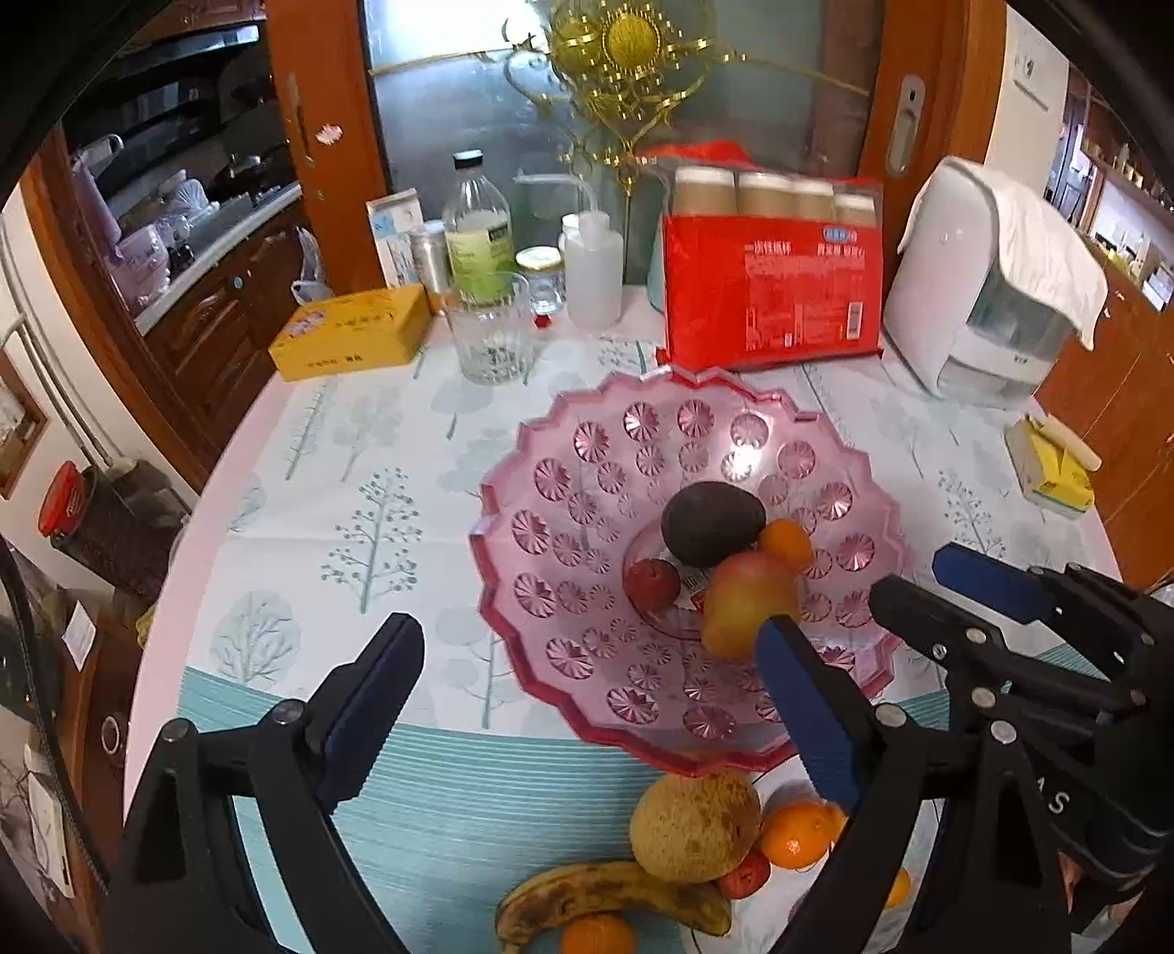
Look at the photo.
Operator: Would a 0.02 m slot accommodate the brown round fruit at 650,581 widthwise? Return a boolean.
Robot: False
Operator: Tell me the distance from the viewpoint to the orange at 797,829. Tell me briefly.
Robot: The depth of the orange at 797,829 is 17.7 cm.
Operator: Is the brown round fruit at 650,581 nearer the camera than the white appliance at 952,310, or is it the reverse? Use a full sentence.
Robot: Between the brown round fruit at 650,581 and the white appliance at 952,310, the one closer to the camera is the brown round fruit.
